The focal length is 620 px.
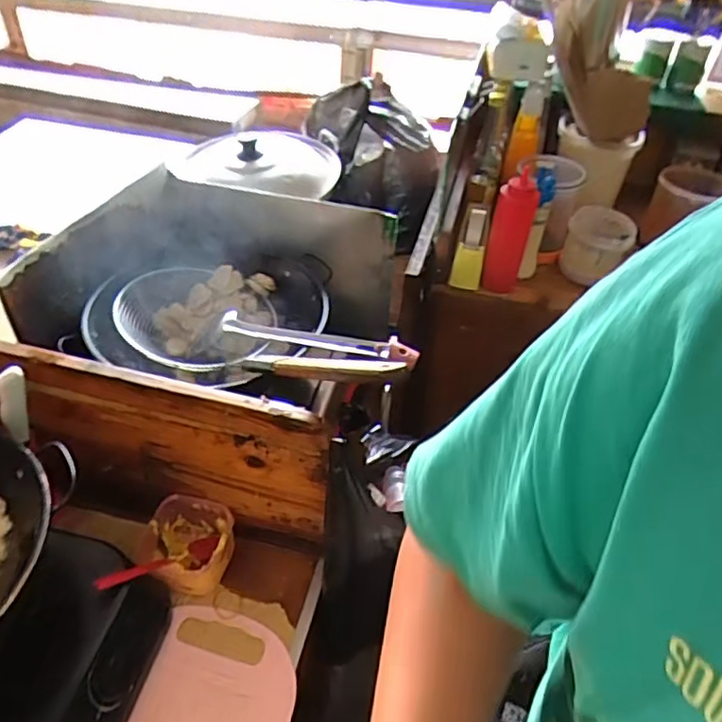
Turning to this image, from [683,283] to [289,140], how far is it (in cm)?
112.8

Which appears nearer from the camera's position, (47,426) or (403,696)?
(403,696)

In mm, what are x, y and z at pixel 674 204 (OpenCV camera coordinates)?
(652, -325, 1294)

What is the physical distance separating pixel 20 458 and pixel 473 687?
1.704 ft

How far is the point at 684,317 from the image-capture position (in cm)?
19.8

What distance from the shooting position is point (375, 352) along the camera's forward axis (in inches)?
31.69

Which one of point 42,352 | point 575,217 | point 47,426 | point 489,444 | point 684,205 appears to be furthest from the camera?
point 684,205

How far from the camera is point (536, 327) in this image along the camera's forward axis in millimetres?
1207

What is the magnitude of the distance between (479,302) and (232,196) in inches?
19.33

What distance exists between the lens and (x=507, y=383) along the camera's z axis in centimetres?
31.2

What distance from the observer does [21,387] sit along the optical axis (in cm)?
69.8

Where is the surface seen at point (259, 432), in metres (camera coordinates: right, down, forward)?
(-0.110, 0.077, 0.674)

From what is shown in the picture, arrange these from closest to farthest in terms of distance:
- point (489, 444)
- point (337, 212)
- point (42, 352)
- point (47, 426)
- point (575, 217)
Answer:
point (489, 444) < point (42, 352) < point (47, 426) < point (337, 212) < point (575, 217)

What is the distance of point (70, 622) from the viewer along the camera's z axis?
65.7cm

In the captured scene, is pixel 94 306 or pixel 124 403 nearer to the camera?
pixel 124 403

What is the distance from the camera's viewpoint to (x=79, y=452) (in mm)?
795

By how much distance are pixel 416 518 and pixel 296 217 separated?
0.721 m

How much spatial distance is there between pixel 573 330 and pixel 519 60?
108.7 centimetres

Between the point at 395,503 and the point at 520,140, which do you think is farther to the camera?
the point at 520,140

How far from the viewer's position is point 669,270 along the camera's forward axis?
0.706 feet

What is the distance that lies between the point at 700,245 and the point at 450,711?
0.890 feet

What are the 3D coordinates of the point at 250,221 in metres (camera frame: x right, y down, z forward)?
(-0.187, -0.237, 1.057)

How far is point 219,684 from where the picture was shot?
695 millimetres
